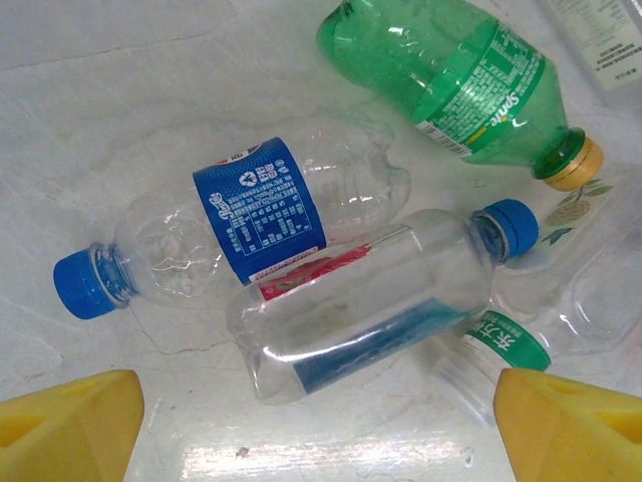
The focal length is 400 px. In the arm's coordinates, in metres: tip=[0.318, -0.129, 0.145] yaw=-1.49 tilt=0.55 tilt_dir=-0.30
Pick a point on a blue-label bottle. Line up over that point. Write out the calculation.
Blue-label bottle: pixel (251, 216)
Going straight down, the gripper lands at: (278, 337)
Error right in the image ≈ -0.011 m
Error up in the image ≈ 0.049 m
Image right, in the arm's axes = (cos(yaw), sin(yaw)) = (cos(-1.49), sin(-1.49)) = (0.081, -0.997)
Image up, in the arm's axes = (-sin(yaw), cos(yaw)) = (0.997, 0.081)
Move = error right × image right + error up × image up = -0.011 × (0.081, -0.997) + 0.049 × (0.997, 0.081) = (0.048, 0.015) m
Goal = tip + move = (0.318, -0.129) + (0.048, 0.015) = (0.366, -0.114) m
Distance to move = √(0.048² + 0.015²) = 0.050 m
Lined up before the move (within 0.02 m)? 0.050 ≥ 0.02, so no
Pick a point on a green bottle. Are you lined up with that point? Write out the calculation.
Green bottle: pixel (451, 65)
Going straight down, the gripper lands at: (278, 337)
Error right in the image ≈ 0.078 m
Error up in the image ≈ 0.118 m
Image right, in the arm's axes = (cos(yaw), sin(yaw)) = (cos(-1.49), sin(-1.49)) = (0.081, -0.997)
Image up, in the arm's axes = (-sin(yaw), cos(yaw)) = (0.997, 0.081)
Move = error right × image right + error up × image up = 0.078 × (0.081, -0.997) + 0.118 × (0.997, 0.081) = (0.124, -0.068) m
Goal = tip + move = (0.318, -0.129) + (0.124, -0.068) = (0.442, -0.197) m
Distance to move = √(0.124² + (-0.068)²) = 0.141 m
Lined up (within 0.02 m)? 0.141 ≥ 0.02, so no
